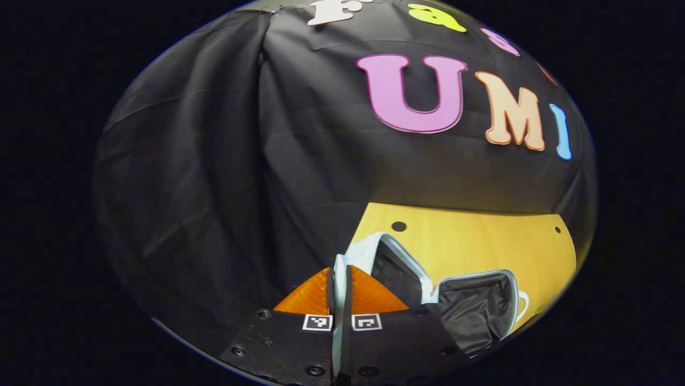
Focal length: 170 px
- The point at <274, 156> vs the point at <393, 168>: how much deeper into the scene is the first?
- ~10.0 centimeters.
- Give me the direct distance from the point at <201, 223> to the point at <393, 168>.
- ~68.4 centimeters.
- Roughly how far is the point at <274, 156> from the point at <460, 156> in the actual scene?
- ~68.4 centimeters.
